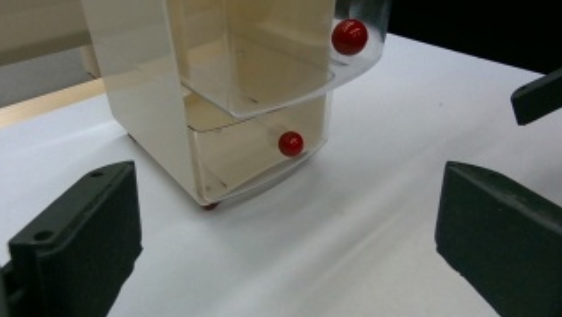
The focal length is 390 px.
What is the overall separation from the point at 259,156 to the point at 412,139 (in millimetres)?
177

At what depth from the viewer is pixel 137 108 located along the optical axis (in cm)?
28.4

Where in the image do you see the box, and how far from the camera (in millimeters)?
(236, 55), 169 millimeters

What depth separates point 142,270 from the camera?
9.52 inches

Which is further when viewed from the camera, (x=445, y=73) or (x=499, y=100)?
(x=445, y=73)

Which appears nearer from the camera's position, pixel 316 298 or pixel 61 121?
pixel 316 298

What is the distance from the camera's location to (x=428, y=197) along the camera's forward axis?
305 millimetres

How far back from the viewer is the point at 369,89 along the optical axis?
17.99 inches

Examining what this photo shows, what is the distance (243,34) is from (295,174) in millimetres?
177

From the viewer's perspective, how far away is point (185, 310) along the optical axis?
22.0 centimetres

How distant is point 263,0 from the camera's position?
16.0 centimetres

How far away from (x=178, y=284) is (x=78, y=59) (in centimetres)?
152.9

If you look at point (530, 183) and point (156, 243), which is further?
point (530, 183)

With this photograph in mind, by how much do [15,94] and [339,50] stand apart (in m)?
1.600

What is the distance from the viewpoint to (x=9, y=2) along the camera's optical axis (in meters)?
1.232

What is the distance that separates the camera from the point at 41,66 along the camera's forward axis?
1399 millimetres

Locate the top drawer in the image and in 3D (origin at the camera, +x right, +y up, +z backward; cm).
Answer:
(281, 48), at (0.0, 5.1, -17.7)

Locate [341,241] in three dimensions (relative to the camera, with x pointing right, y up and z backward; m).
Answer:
(0.041, -0.057, -0.267)

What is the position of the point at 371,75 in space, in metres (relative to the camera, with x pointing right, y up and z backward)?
(0.112, 0.104, -0.487)
